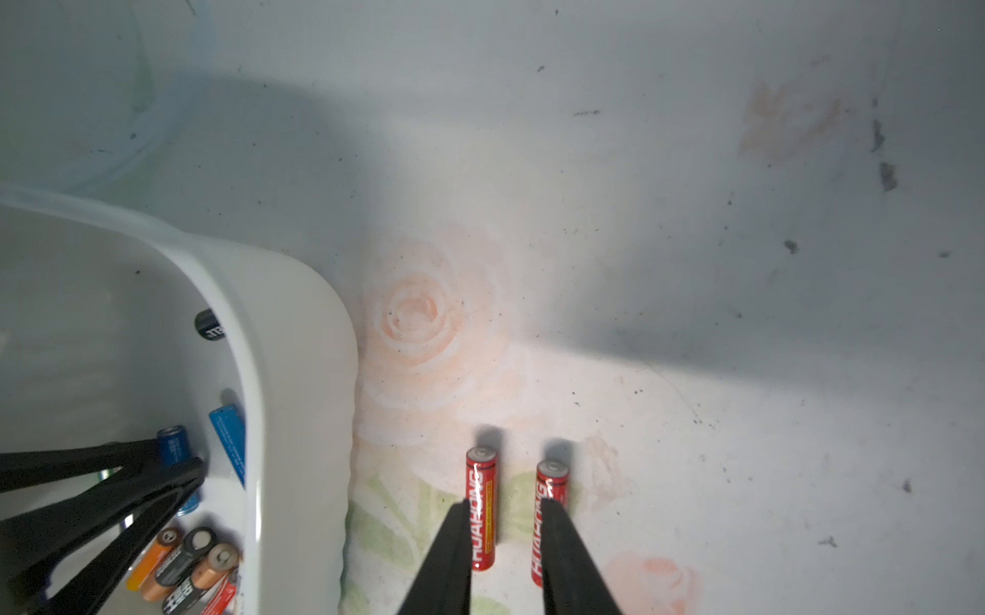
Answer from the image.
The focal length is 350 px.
### Could you work out how far sideways the hand needs to shift to line up with the black-and-copper battery at pixel x=196, y=545? Tell me briefly.
About 160 millimetres to the left, I think.

### Could you work out how far sideways the hand needs to shift to line up with the blue battery at pixel x=172, y=436? Tell me briefly.
About 168 millimetres to the left, I think.

### Could you work out how far sideways the hand needs to shift to line up with the slim red cylindrical battery at pixel x=480, y=457? Tell me briefly.
About 6 millimetres to the left, I think.

### Project the fingertip-to-slim red cylindrical battery at pixel x=480, y=457 vector onto the approach axis: how long is it? Tell me briefly.
Roughly 42 millimetres.

### How far is it, along the gripper's heading, from the fingertips to the blue battery at pixel x=172, y=436? Tell me briefly.
Approximately 70 millimetres.

### How far ahead of your fingertips is the black-and-copper battery at pixel x=196, y=545, counting only the way the gripper faces? Tell me briefly.
49 millimetres from the fingertips.

